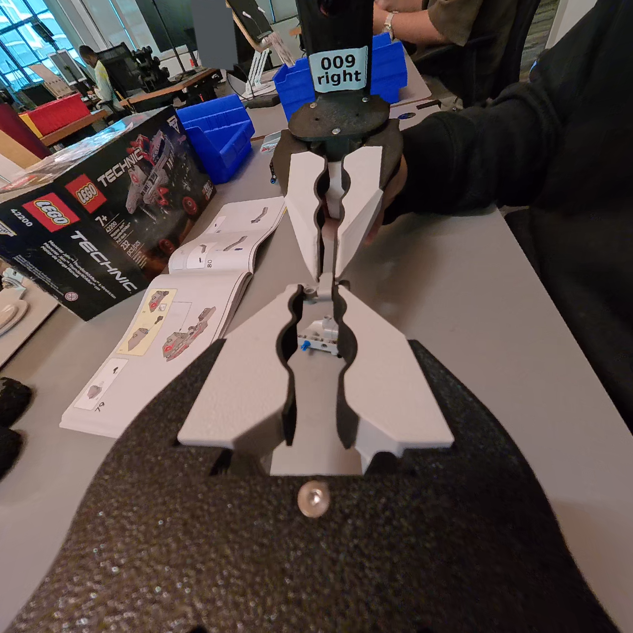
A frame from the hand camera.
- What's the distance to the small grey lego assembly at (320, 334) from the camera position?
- 24.1 cm.
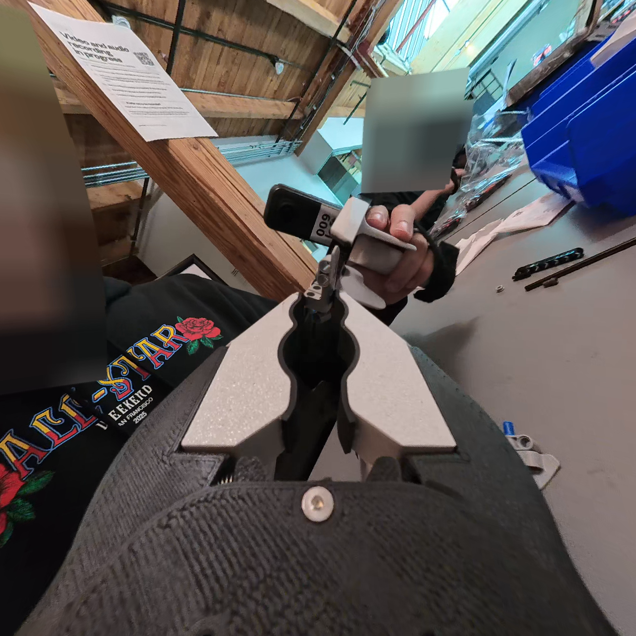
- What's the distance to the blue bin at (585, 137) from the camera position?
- 21.2 cm.
